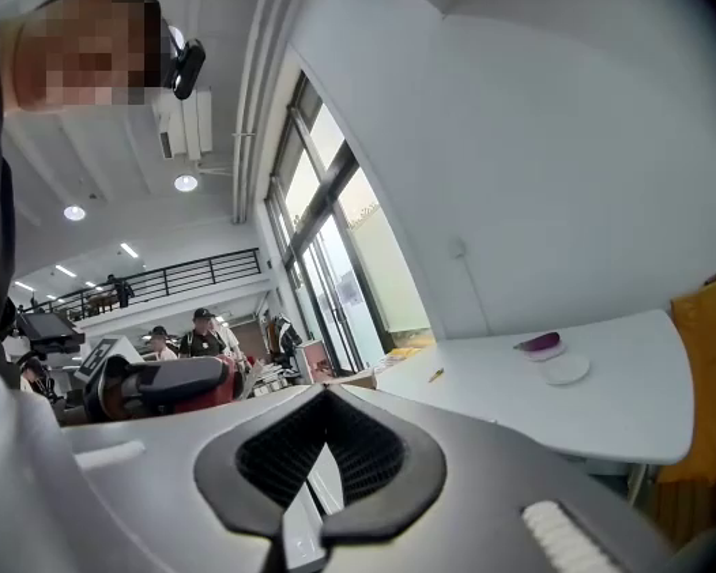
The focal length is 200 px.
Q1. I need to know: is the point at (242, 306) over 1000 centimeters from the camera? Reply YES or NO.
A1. NO.

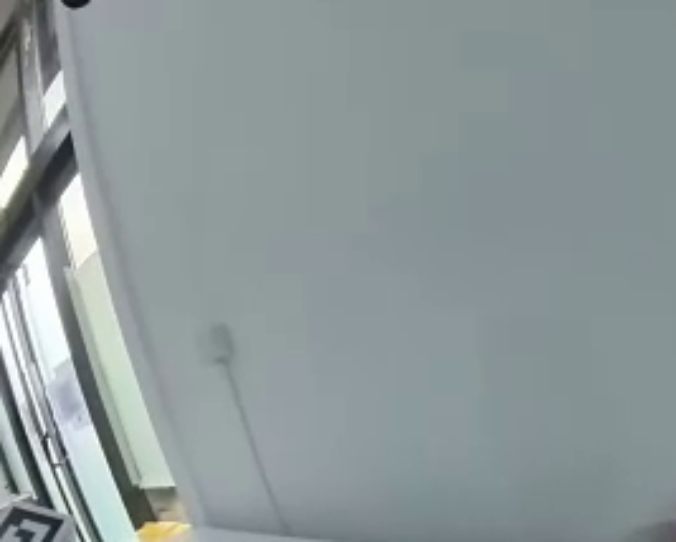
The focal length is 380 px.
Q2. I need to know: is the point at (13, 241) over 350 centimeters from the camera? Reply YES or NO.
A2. NO.

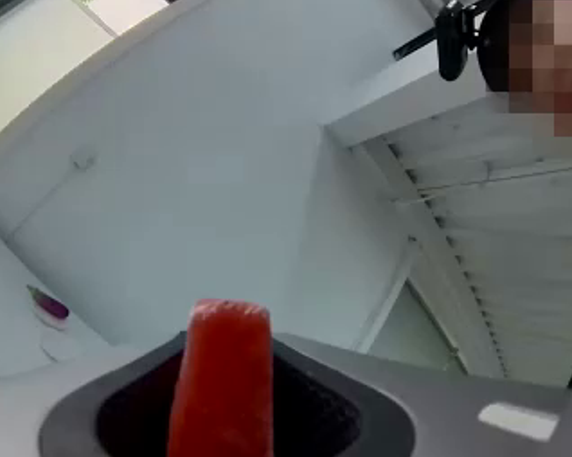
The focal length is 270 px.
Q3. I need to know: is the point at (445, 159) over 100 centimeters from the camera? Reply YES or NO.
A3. YES.

